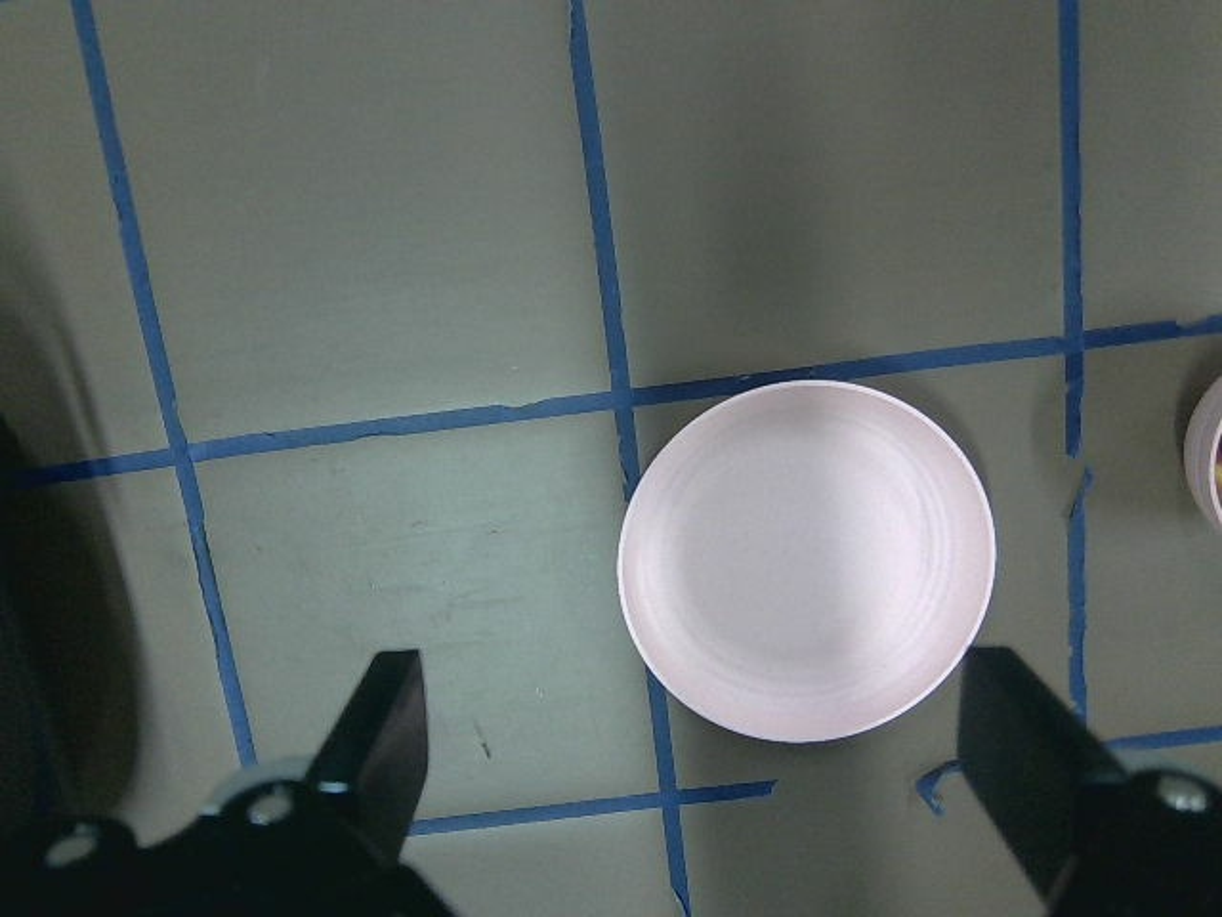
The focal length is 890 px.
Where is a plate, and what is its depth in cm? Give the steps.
Position in the image: (806, 560)
Opposite edges: (621, 599), (994, 524)
Span in pixels = √((994 - 621)² + (599 - 524)²) = 380 px
Physical span ≈ 19.9 cm
Depth = focal length · physical span / span in pixels = 890 · 19.9 / 380 = 46.6 cm
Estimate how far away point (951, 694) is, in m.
0.513
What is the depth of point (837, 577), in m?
0.494
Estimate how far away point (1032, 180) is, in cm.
45.5
